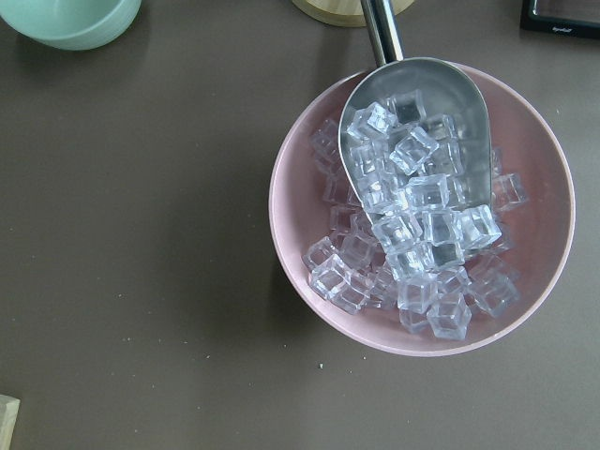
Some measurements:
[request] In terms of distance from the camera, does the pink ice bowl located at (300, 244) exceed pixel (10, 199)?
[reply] No.
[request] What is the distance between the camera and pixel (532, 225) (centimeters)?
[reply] 31.3 centimeters.
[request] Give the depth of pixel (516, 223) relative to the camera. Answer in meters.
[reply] 0.329 meters.
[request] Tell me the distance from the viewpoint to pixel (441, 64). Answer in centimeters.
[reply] 27.7 centimeters.
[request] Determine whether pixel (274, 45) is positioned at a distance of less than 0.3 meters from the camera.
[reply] No.
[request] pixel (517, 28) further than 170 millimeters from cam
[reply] Yes.
